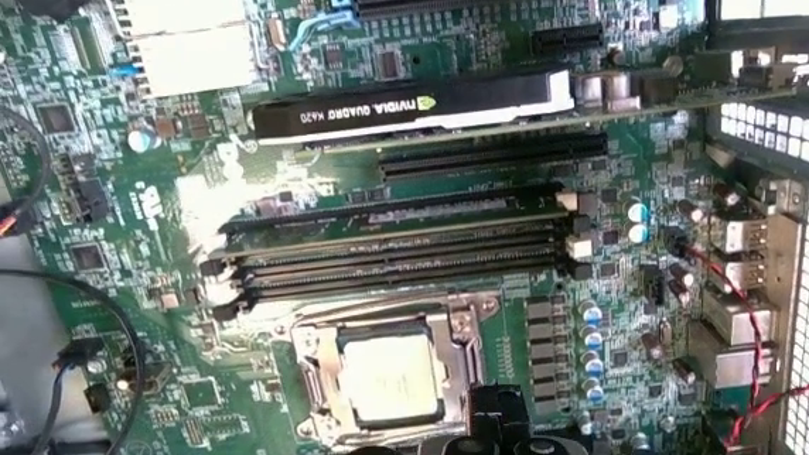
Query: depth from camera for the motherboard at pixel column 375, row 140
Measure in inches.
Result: 6.0 inches
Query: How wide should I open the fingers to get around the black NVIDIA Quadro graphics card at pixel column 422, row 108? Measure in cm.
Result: 1.3 centimetres
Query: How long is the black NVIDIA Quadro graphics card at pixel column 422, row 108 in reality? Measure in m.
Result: 0.088 metres
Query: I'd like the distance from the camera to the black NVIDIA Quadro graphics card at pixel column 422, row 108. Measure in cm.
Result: 14.9 centimetres
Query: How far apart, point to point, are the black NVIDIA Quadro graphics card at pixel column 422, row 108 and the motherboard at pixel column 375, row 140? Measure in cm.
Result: 1.6 centimetres
